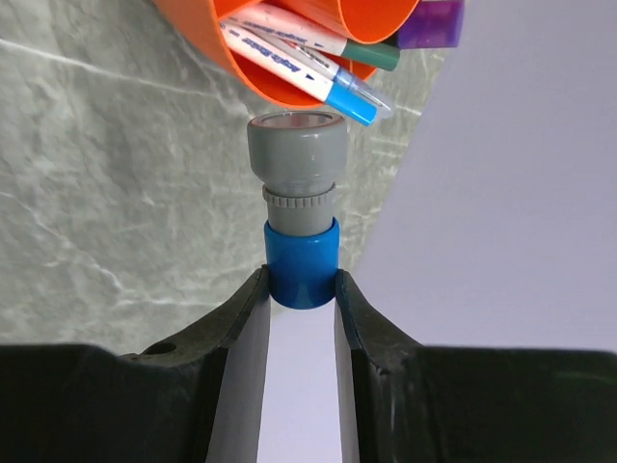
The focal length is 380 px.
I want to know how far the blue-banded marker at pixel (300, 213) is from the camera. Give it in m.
0.13
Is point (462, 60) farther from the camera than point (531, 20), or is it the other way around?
point (462, 60)
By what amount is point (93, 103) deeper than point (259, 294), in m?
0.12
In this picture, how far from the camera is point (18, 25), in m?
0.19
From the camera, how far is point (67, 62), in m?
0.21
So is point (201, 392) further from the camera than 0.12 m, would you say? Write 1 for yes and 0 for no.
0
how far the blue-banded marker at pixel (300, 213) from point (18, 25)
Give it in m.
0.18
